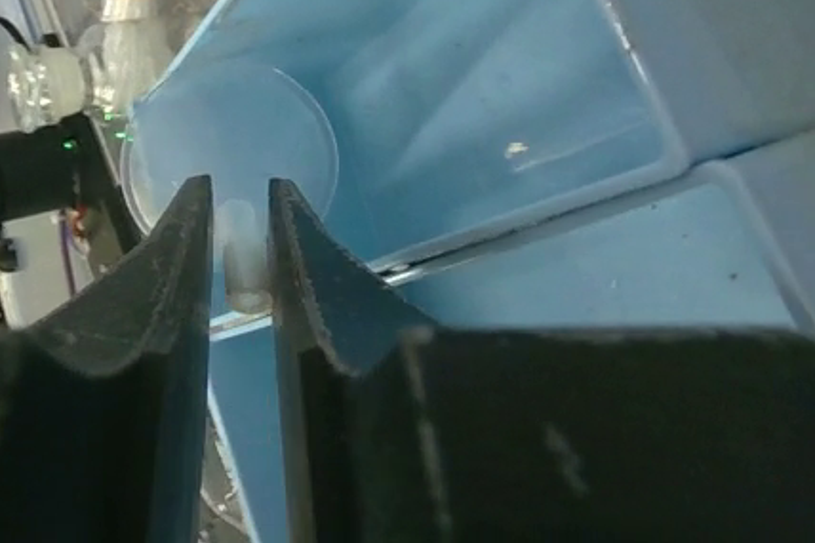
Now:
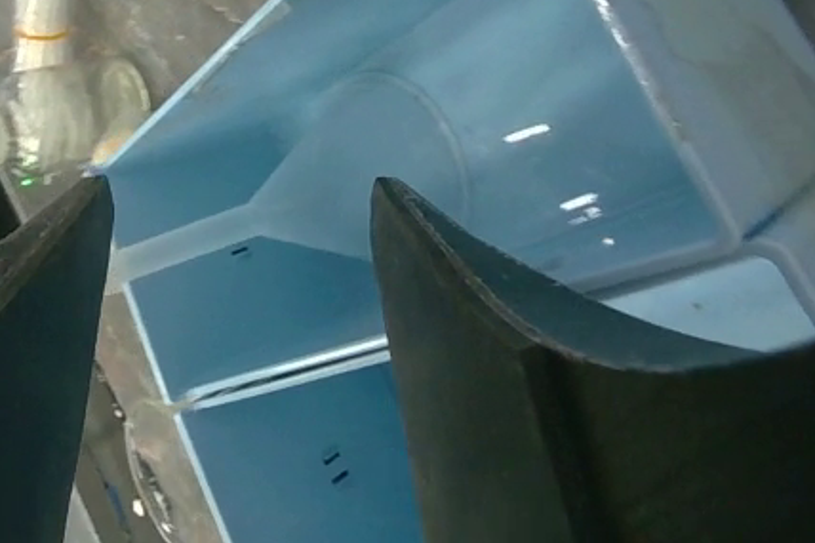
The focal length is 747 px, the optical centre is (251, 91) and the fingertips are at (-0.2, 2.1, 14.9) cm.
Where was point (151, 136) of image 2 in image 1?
[184, 70]
